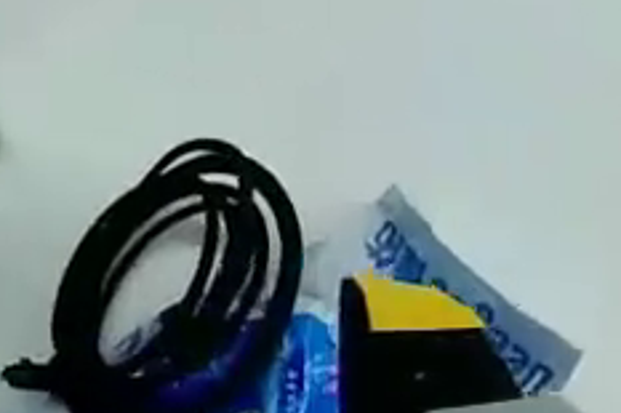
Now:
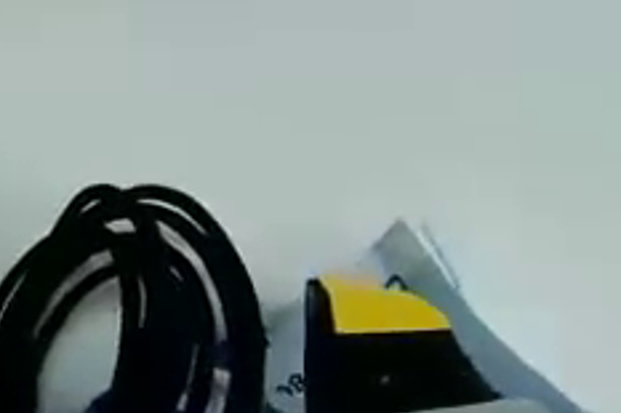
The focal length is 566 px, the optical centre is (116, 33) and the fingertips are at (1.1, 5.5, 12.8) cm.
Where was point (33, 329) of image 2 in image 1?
[108, 267]
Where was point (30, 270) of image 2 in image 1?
[113, 217]
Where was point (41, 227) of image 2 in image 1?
[128, 183]
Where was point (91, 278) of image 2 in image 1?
[171, 218]
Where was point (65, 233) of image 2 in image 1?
[151, 184]
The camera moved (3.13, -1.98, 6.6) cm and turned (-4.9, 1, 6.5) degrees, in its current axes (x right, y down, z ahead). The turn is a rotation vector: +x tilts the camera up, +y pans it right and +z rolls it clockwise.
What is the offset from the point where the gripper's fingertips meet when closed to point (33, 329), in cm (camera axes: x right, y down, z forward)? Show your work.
Same point in image 1: (108, 267)
Lens distortion: too large to triangulate
Depth ~ 15.6 cm
Right of the camera ~ -2.6 cm
Down from the camera ~ 9.2 cm
Offset = (right, down, depth) - fingertips = (-2.6, 9.2, 15.6) - (1.1, 5.5, 12.8) = (-3.7, 3.7, 2.8) cm
Between the fingers? no
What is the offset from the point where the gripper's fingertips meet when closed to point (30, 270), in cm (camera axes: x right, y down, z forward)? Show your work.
Same point in image 1: (113, 217)
Lens distortion: too large to triangulate
Depth ~ 16.3 cm
Right of the camera ~ -2.7 cm
Down from the camera ~ 7.4 cm
Offset = (right, down, depth) - fingertips = (-2.7, 7.4, 16.3) - (1.1, 5.5, 12.8) = (-3.8, 1.9, 3.5) cm
Between the fingers? no
